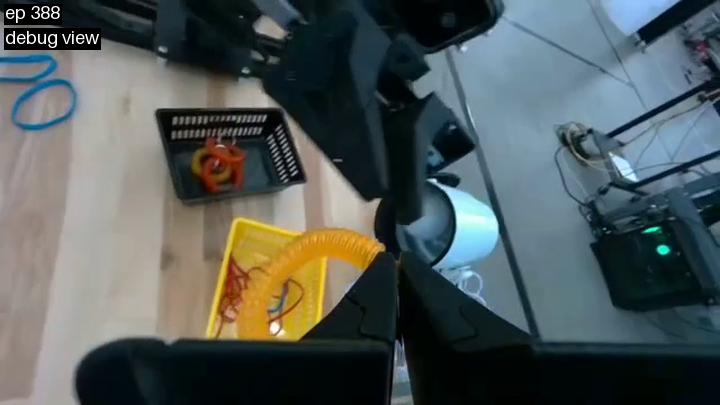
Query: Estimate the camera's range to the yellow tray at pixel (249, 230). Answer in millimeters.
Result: 413 mm.
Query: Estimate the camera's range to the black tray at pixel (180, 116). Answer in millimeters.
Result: 424 mm.
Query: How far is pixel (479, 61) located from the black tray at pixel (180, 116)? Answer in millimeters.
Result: 3034 mm.
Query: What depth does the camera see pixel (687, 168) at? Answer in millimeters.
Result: 3100 mm.
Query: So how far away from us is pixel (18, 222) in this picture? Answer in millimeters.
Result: 346 mm.
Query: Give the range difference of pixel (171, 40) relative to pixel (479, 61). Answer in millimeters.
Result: -2517 mm.
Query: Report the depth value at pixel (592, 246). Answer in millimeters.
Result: 2751 mm.
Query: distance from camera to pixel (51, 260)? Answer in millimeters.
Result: 347 mm.
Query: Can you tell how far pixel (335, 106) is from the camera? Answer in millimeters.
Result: 162 mm.
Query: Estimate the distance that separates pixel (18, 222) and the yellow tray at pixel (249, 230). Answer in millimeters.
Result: 213 mm.
